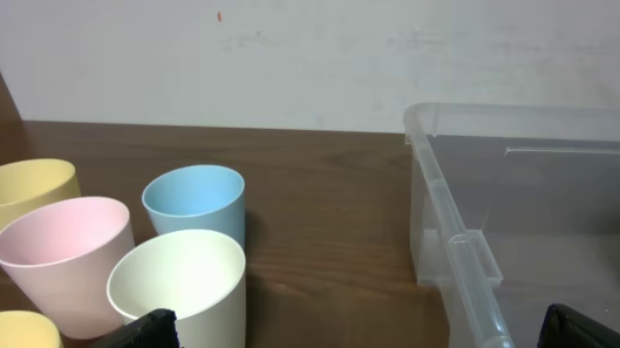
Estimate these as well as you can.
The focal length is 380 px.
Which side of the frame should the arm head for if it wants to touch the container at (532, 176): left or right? Right.
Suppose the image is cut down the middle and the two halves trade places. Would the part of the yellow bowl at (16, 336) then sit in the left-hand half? No.
